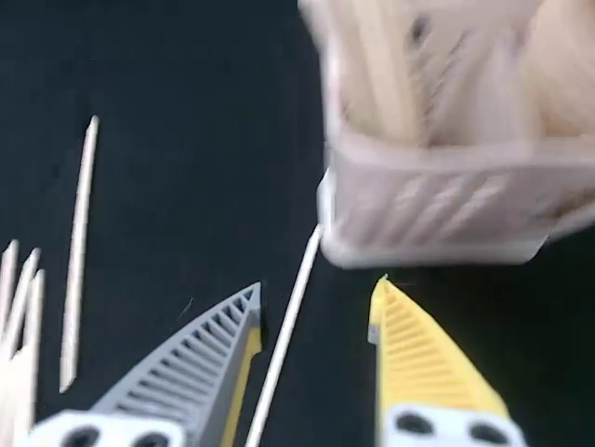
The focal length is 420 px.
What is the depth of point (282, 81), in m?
0.323
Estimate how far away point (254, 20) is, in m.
0.342
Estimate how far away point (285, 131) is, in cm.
31.0
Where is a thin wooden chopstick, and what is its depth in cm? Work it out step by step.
Location: (69, 358)
Opposite edges: (66, 389), (89, 123)
Span in the image = sqrt((89 - 66)^2 + (389 - 123)^2) = 267 px
Physical span ≈ 18.7 cm
Distance from the camera = focal length * physical span / span in the image = 420 * 18.7 / 267 = 29.4 cm
